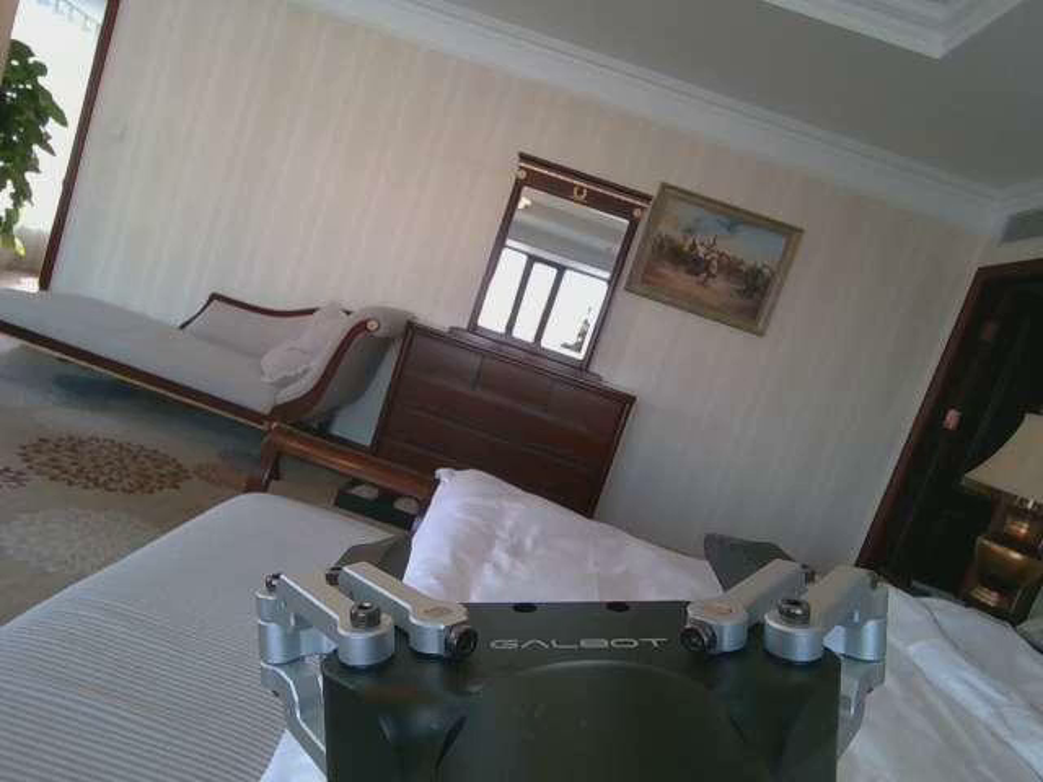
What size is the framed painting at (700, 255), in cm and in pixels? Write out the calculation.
Actual span ~ 79.7 cm
Endpoints: (643, 235), (782, 283)
Span in pixels = sqrt((782 - 643)**2 + (283 - 235)**2) = 147 px
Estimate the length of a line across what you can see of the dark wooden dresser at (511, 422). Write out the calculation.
Actual span ~ 112.9 cm
Endpoints: (391, 386), (613, 453)
Span in pixels = sqrt((613 - 391)**2 + (453 - 386)**2) = 232 px
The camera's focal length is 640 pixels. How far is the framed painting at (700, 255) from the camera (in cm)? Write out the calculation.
Distance from the camera = focal length * actual span / span in pixels = 640 * 79.7 / 147 = 347.0 cm
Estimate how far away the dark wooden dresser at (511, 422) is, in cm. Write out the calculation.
Distance from the camera = focal length * actual span / span in pixels = 640 * 112.9 / 232 = 311.4 cm
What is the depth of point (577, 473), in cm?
316.0
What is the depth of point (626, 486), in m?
3.63
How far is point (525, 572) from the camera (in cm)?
115.1
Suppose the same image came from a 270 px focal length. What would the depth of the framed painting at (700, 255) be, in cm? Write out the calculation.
Distance from the camera = focal length * actual span / span in pixels = 270 * 79.7 / 147 = 146.4 cm
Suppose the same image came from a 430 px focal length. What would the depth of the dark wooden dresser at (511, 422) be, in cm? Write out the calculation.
Distance from the camera = focal length * actual span / span in pixels = 430 * 112.9 / 232 = 209.3 cm
